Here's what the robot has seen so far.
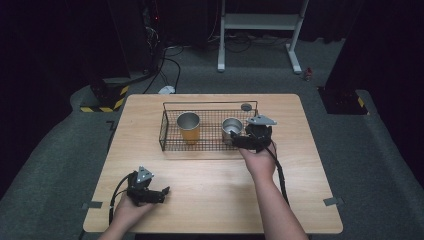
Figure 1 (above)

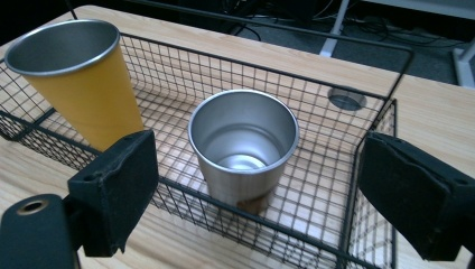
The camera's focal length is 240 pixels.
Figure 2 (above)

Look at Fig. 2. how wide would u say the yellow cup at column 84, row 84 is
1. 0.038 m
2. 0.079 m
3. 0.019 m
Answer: 2
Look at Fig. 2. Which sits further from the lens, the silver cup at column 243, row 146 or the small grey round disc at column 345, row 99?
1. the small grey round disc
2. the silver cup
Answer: 1
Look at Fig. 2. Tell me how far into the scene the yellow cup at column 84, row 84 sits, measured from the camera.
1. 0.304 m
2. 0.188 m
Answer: 2
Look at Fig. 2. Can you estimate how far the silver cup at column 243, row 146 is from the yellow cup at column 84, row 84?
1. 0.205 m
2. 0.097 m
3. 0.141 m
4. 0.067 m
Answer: 3
